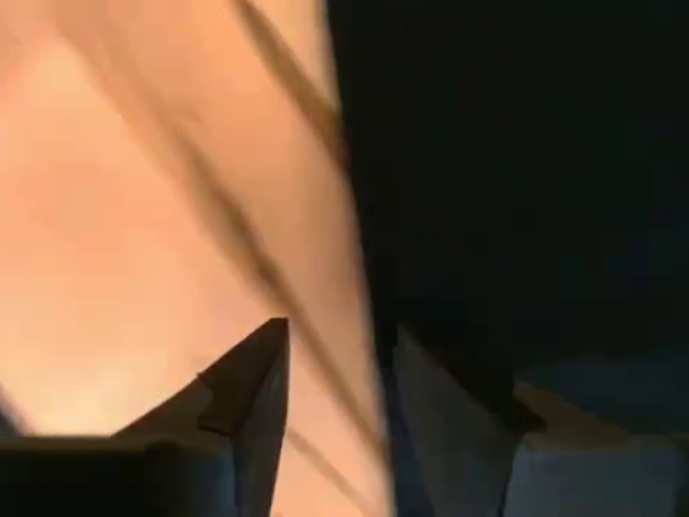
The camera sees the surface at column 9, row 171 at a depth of eleven centimetres.
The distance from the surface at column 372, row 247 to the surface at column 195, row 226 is four centimetres.
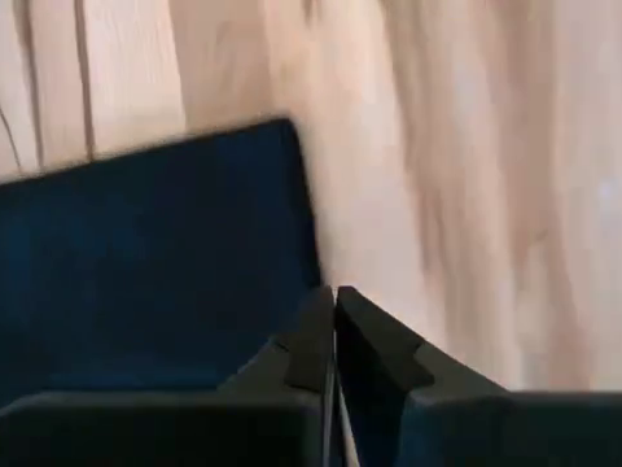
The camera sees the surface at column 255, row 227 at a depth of eighteen centimetres.
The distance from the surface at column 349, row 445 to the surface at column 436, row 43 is seventeen centimetres.
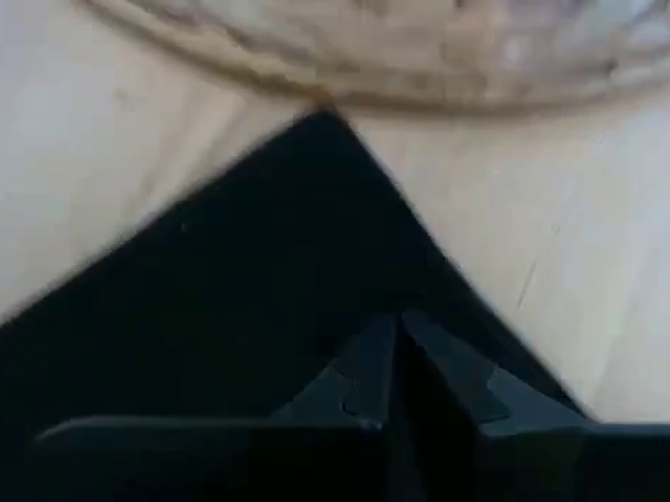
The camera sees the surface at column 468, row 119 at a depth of fourteen centimetres.
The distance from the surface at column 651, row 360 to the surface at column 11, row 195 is eighteen centimetres.
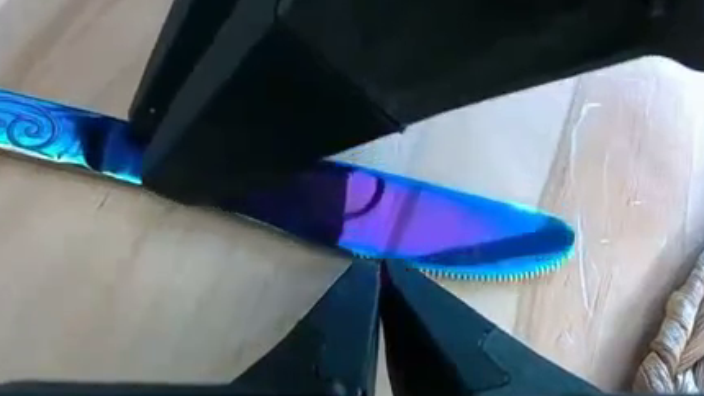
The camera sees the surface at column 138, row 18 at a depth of twelve centimetres.
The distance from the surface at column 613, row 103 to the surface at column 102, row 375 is fifteen centimetres.
